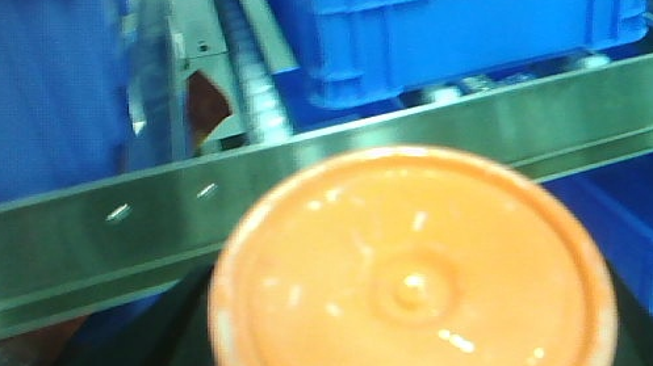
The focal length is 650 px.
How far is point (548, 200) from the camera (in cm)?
9.4
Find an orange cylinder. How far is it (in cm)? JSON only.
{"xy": [411, 305], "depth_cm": 8.2}
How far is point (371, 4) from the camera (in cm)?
52.0
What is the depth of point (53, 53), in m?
0.395
